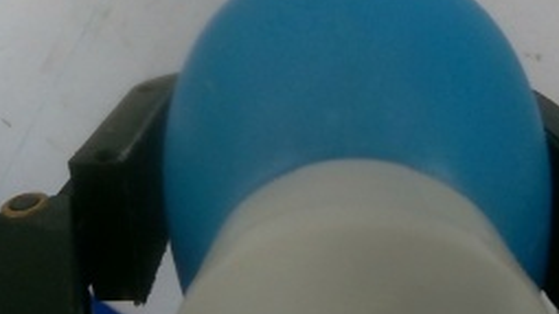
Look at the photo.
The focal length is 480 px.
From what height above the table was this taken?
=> 21.5 cm
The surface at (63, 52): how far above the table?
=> 0.0 cm
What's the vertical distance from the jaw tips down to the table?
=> 10.7 cm
